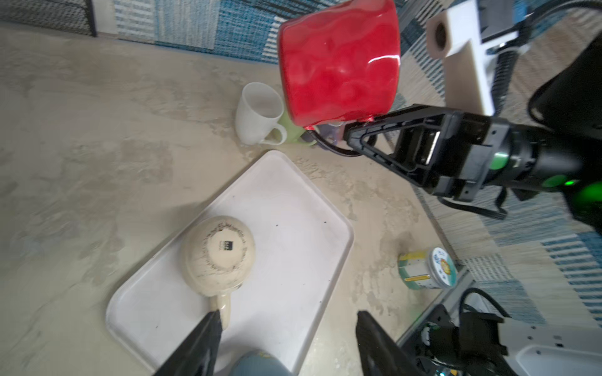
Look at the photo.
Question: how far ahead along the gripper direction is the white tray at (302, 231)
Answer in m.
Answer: 0.281m

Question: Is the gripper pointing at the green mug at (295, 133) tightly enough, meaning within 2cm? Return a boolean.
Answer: false

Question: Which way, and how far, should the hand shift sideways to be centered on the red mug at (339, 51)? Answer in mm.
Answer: 38mm right

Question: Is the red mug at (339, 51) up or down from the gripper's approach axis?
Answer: up

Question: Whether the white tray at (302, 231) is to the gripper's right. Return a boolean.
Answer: true

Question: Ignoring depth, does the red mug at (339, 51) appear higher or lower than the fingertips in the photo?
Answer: higher

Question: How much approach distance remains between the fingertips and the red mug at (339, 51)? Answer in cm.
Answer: 11.1cm

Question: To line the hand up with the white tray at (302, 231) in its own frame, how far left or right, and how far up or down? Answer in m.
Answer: 0.031m right, 0.192m down

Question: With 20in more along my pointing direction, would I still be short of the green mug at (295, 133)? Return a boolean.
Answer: false

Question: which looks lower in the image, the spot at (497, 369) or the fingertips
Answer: the spot at (497, 369)

